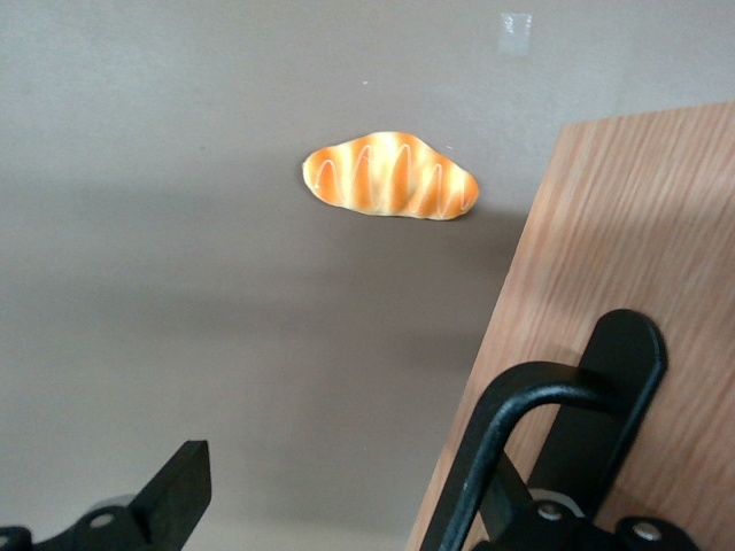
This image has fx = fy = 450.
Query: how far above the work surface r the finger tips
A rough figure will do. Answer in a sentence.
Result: I'd estimate 22 centimetres.
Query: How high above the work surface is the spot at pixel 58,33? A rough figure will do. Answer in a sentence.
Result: Its height is 0 centimetres.
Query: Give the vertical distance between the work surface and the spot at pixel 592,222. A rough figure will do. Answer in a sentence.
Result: It's 21 centimetres up.
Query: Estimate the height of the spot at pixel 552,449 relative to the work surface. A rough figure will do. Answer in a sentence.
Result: Its height is 24 centimetres.
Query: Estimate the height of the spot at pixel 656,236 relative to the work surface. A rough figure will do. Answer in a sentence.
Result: It's 24 centimetres up.
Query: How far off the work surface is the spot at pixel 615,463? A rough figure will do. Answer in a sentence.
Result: It's 27 centimetres up.
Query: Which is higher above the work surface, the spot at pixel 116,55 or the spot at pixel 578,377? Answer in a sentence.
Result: It's the spot at pixel 578,377.
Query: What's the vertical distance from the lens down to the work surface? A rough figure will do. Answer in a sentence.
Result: The camera is at 37 centimetres.
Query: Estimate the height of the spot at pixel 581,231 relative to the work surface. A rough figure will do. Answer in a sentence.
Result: Its height is 21 centimetres.
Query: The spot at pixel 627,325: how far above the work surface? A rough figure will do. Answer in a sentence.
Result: It's 25 centimetres up.
